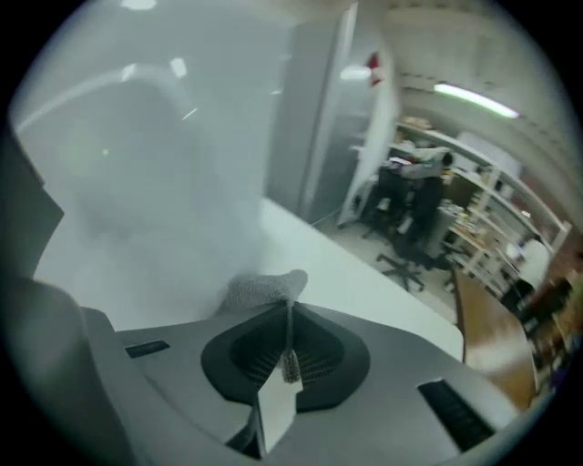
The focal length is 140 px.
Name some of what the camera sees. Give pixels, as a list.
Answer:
- grey cloth [265, 290]

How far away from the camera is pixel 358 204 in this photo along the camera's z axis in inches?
49.03
